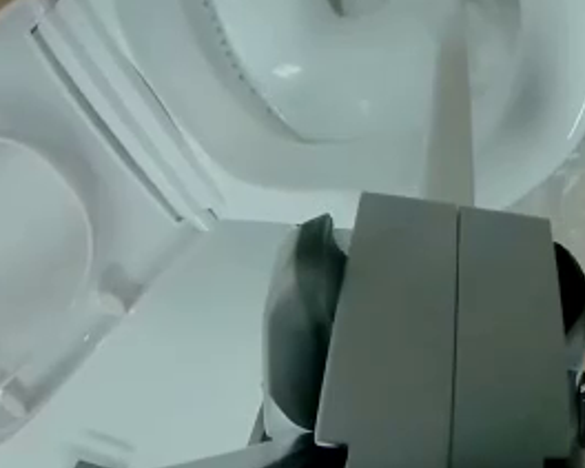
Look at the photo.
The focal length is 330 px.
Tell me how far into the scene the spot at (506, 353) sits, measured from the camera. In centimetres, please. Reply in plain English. Looking through the camera, the spot at (506, 353) is about 7.1 centimetres away.
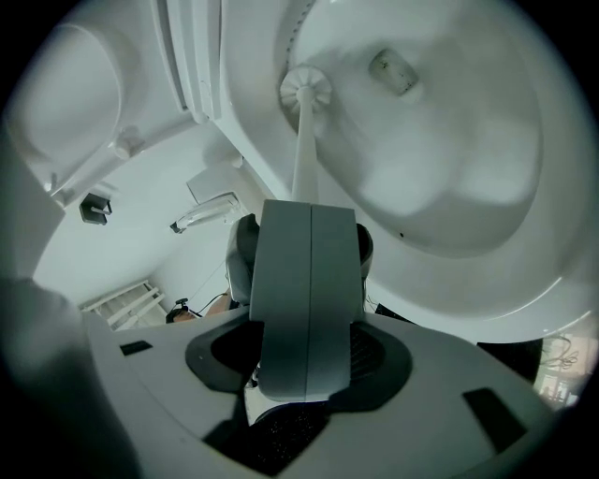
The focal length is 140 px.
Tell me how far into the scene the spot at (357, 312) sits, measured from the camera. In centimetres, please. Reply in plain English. Looking through the camera, the spot at (357, 312) is about 7.8 centimetres away.
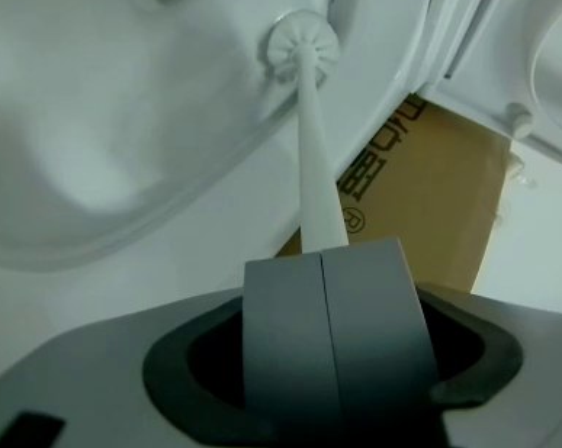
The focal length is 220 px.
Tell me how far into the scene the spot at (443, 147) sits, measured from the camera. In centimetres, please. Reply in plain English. Looking through the camera, the spot at (443, 147) is about 27.9 centimetres away.
